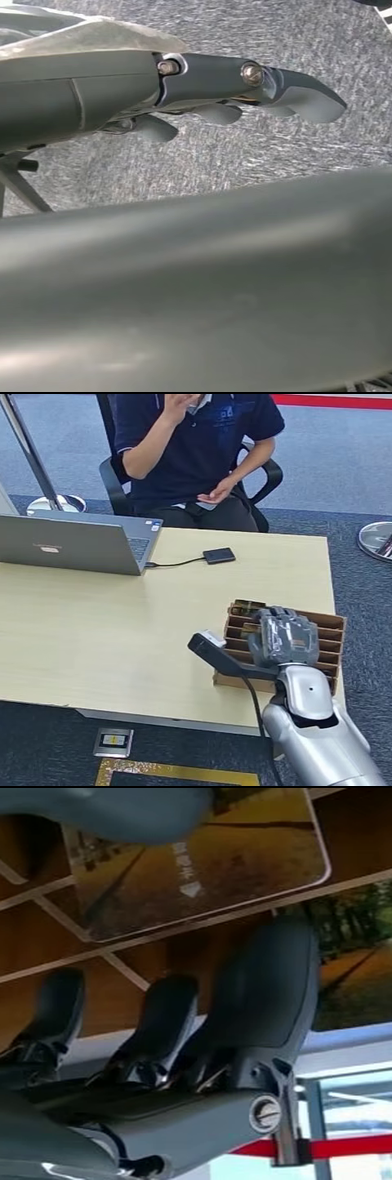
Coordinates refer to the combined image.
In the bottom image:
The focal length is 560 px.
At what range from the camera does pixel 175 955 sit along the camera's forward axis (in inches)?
6.25

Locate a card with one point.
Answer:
(209, 845)

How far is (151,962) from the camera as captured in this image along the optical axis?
0.507ft

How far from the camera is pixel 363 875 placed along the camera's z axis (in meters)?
0.116

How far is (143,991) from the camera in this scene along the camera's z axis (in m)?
0.156

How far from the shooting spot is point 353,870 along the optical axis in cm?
11.8

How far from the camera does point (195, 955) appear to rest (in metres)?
0.156

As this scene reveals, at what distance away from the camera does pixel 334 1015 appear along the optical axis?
132 millimetres
